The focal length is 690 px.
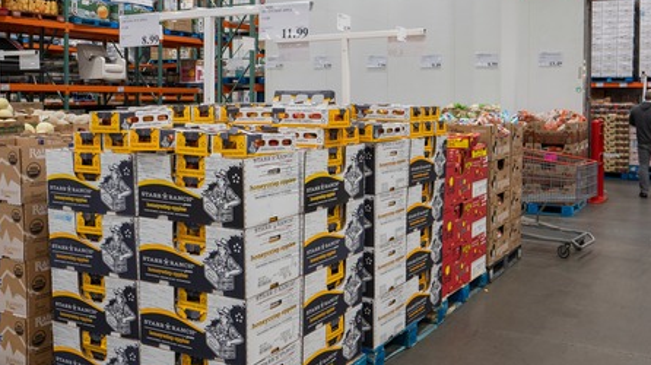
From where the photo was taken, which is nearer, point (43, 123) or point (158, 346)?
point (158, 346)

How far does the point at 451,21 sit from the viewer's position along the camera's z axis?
35.3 ft

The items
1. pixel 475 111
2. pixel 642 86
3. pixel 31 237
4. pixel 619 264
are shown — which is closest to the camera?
pixel 31 237

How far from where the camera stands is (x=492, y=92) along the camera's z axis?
10.5 m

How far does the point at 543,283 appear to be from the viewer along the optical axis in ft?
19.2

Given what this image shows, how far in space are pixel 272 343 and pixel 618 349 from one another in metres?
2.44

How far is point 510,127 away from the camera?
6.28 meters

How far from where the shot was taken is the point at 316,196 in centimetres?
339

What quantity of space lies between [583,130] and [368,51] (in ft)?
12.4

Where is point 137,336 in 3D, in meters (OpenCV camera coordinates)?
(-0.87, 0.72, 3.33)

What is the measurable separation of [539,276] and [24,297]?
165 inches

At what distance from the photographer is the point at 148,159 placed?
10.5 feet

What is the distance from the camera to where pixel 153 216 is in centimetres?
320

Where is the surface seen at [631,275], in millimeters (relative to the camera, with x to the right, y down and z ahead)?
(2766, 838, 6106)

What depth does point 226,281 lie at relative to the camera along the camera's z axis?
2980 mm

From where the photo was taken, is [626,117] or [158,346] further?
[626,117]

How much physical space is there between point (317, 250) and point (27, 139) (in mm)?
1762

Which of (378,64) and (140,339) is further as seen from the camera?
(378,64)

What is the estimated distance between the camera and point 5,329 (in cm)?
389

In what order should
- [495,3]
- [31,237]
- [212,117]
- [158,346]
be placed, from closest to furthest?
1. [158,346]
2. [31,237]
3. [212,117]
4. [495,3]

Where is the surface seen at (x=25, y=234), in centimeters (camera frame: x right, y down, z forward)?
(-159, 27, 381)

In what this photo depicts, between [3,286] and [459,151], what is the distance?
9.87 ft

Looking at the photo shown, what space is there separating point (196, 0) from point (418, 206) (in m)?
16.7
